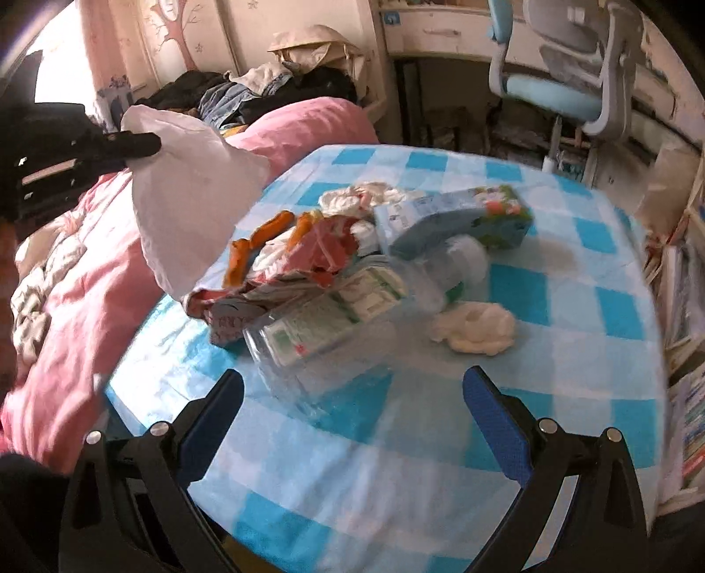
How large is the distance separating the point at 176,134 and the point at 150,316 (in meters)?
0.188

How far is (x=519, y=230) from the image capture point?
0.609 ft

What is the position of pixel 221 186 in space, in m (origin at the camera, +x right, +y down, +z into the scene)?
(-0.084, -0.070, 0.149)

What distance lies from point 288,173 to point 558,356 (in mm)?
392

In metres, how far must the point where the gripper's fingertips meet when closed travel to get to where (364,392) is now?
0.035

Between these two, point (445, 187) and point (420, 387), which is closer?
point (420, 387)

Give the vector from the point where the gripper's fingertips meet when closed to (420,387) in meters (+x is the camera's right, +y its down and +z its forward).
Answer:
(0.039, 0.018, 0.024)

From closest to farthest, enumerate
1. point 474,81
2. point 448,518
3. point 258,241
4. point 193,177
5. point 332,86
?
1. point 448,518
2. point 193,177
3. point 258,241
4. point 332,86
5. point 474,81

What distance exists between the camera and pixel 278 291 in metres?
0.156

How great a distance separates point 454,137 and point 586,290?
3.732 ft

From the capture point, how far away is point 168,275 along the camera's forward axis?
0.429ft

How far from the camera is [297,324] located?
144mm

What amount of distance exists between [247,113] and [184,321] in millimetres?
680

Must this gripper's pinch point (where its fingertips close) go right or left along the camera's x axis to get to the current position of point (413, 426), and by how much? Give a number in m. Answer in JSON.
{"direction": "right", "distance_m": 0.033}

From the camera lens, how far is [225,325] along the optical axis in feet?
0.549

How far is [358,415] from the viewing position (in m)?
0.147

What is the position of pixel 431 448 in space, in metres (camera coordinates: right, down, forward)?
(0.043, 0.083, 0.127)

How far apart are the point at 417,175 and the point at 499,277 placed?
18.6 cm

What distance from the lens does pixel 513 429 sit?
6.4cm

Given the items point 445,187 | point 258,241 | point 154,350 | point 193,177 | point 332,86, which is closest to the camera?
point 193,177

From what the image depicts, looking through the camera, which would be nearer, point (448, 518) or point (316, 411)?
point (448, 518)

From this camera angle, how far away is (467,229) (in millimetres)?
183

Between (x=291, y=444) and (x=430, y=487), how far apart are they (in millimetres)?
82

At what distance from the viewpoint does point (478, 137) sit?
3.430 ft

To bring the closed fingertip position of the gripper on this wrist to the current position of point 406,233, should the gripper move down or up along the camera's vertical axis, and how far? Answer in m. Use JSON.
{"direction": "up", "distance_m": 0.078}

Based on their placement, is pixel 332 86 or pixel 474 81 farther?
pixel 474 81

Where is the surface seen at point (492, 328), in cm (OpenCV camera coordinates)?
(8.9, 2.0, 15.6)
